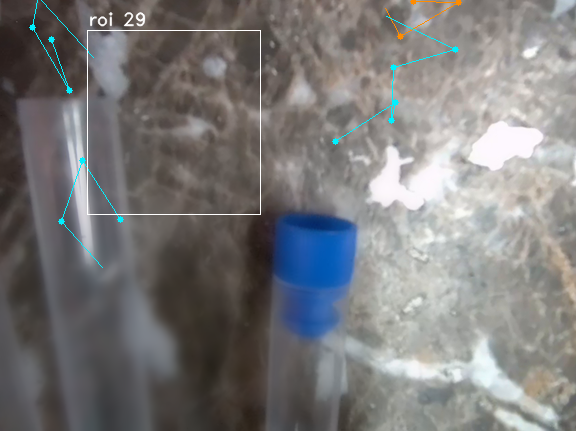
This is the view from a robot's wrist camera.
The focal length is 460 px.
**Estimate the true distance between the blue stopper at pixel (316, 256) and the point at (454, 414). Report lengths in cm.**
Looks like 5.4 cm.

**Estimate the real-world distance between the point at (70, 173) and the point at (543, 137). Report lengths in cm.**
Just about 9.5 cm.

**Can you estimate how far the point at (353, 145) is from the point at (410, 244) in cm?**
I'd say 2.3 cm.

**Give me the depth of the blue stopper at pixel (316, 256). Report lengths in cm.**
8.6 cm from the camera.

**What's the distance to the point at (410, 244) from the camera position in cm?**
I'd say 9.6 cm.

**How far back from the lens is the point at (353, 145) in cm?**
The depth is 9.1 cm.

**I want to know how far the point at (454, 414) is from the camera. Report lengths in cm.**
It's roughly 10.5 cm from the lens.

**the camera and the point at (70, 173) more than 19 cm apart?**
nope

